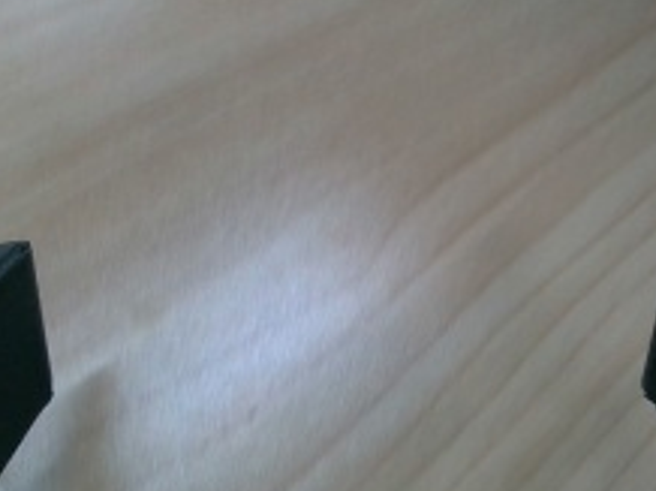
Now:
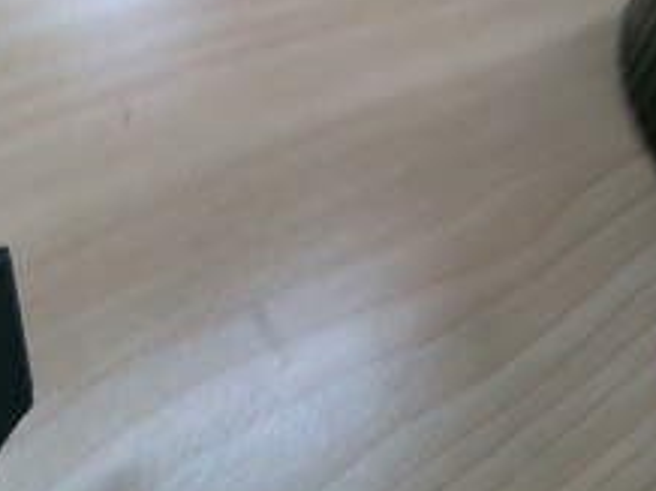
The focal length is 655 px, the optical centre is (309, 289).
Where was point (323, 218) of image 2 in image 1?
[73, 280]
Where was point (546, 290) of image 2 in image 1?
[372, 348]
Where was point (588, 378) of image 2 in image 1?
[425, 466]
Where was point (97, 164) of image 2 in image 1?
out of view
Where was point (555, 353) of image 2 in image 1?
[382, 438]
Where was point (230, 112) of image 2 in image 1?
out of view
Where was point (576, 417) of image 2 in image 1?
out of view
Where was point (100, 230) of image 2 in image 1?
out of view
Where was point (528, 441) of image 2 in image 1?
out of view
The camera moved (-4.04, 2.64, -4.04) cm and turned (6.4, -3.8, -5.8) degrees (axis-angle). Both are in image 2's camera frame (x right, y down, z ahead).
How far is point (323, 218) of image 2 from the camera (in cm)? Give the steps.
In image 1: (73, 280)
Lens distortion: small
Without the rotation = (73, 280) rotated by (-6.4, 3.8, 5.8) degrees = (119, 331)
Shift in x = 119 − 323 = -204 px
Pixels from centre = 119 − 309 = -190 px
Depth = (focal length × move right − pixels from centre × move ahead) ÷ shift = (655 × (-4.04) − (-190) × (-4.04)) ÷ (-204) = (-2646.2 − 767.6) ÷ (-204) = -3413.8 ÷ (-204) = 16.7 cm
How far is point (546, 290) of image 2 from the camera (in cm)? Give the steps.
In image 1: (372, 348)
Lens distortion: small
Without the rotation = (372, 348) rotated by (-6.4, 3.8, 5.8) degrees = (407, 432)
Shift in y = 432 − 290 = 142 px
Pixels from centre = 432 − 289 = 143 px
Depth = (focal length × move down − pixels from centre × move ahead) ÷ shift = (655 × 2.64 − 143 × (-4.04)) ÷ 142 = (1729.2 − (-577.72)) ÷ 142 = 2306.92 ÷ 142 = 16.2 cm
